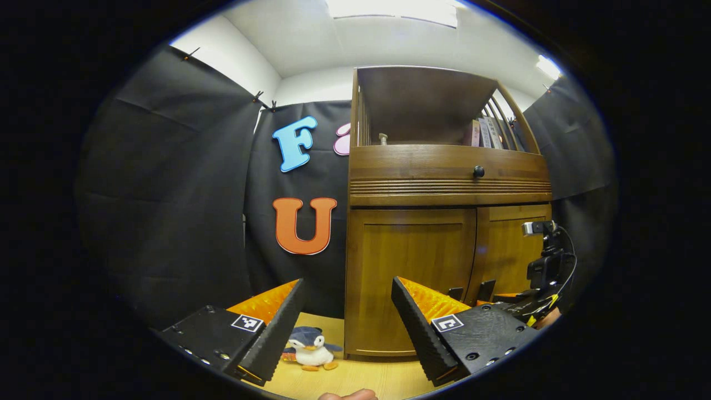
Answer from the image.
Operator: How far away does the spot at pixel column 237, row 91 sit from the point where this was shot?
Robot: Looks like 598 mm.
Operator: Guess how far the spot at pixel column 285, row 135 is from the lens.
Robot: About 789 mm.
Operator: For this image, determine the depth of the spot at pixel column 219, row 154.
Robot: 558 mm, roughly.
